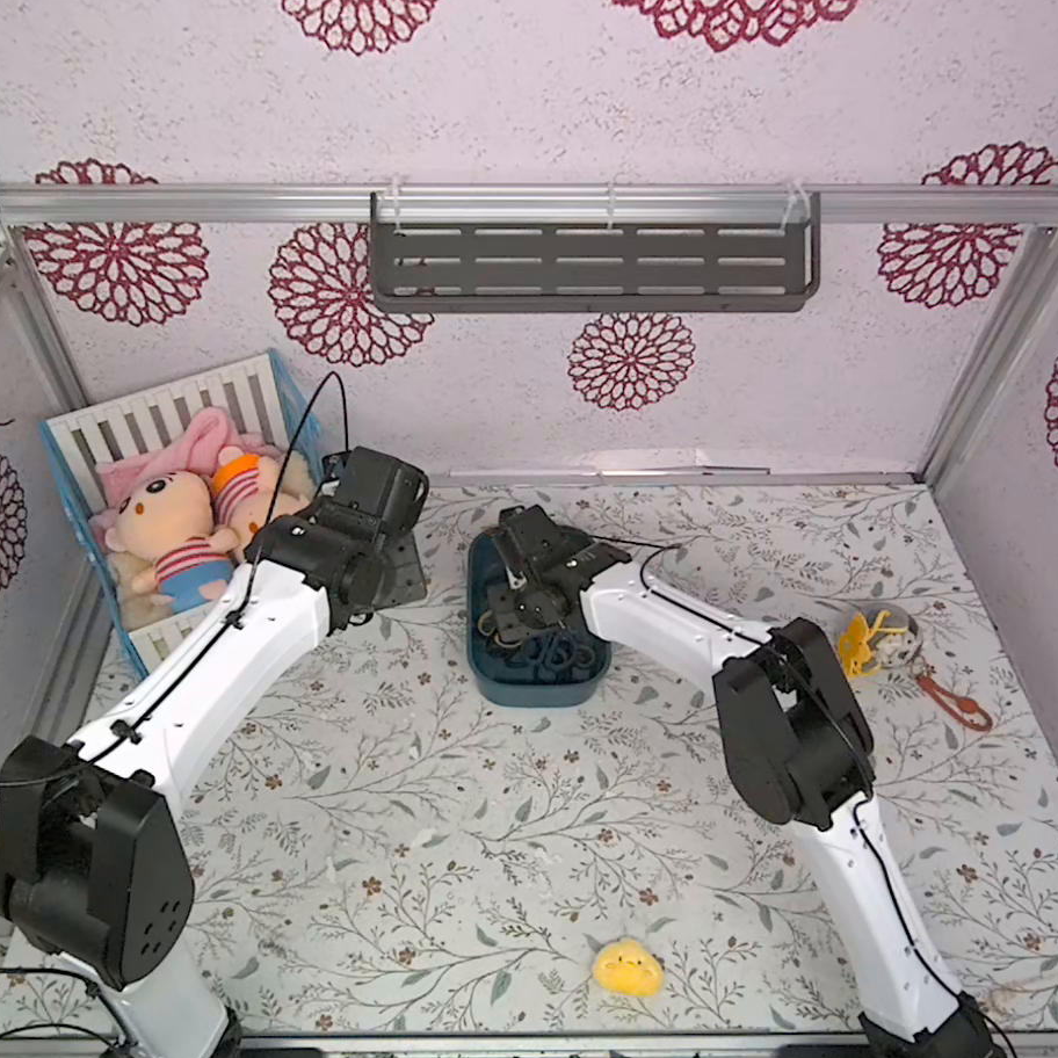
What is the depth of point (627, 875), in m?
0.883
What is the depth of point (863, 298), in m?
1.096
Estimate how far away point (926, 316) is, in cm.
110.9
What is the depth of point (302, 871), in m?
0.887
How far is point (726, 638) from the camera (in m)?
0.653
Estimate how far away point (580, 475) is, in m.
1.286
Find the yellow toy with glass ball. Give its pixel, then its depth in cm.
(876, 639), 98.9 cm
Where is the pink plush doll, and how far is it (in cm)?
(156, 508), 98.5 cm
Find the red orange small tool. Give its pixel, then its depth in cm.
(957, 705), 100.8 cm
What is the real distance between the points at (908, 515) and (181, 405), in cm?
99.1
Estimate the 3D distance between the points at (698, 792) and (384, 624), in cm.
42.5
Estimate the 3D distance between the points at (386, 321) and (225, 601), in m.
0.639
